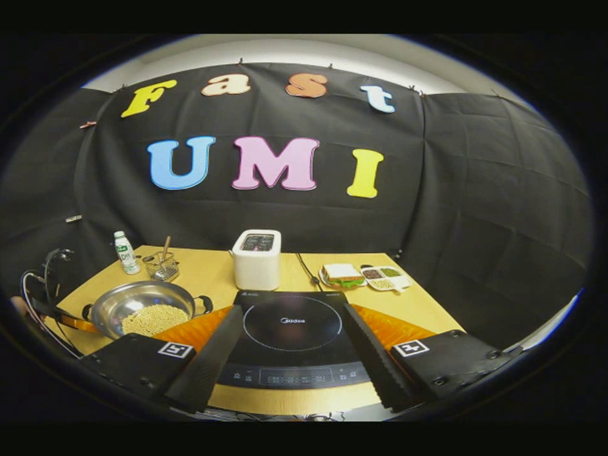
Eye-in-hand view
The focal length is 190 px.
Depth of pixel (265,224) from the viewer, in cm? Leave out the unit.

84.3

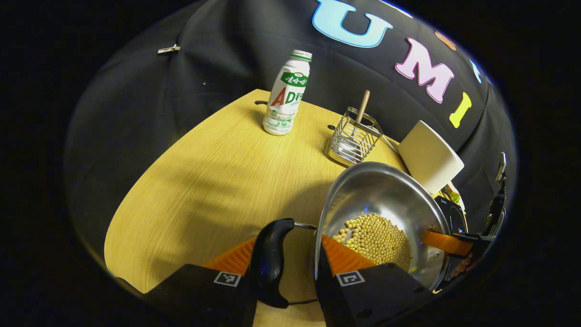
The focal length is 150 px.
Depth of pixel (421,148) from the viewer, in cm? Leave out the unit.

33.8

